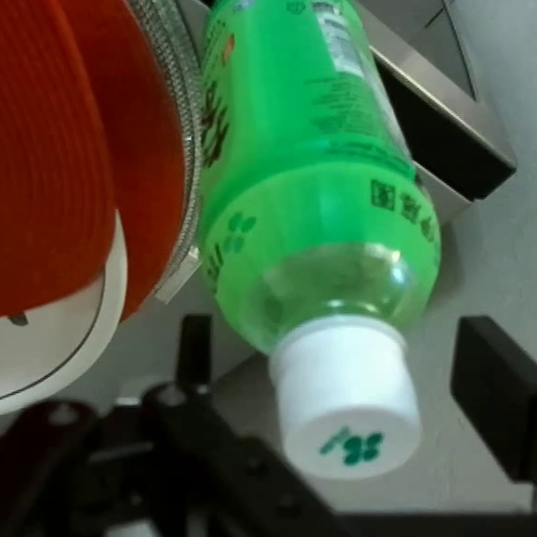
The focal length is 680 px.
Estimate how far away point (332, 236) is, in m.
0.16
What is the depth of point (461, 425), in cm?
37.7
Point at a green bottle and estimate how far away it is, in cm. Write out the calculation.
Position in the image: (317, 237)
Endpoints: (201, 266), (418, 181)
Size in the image = √((418 - 201)² + (266 - 181)²) = 233 px
Real size ≈ 6.1 cm
Depth = focal length · real size / size in the image = 680 · 6.1 / 233 = 17.8 cm
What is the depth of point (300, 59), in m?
0.21
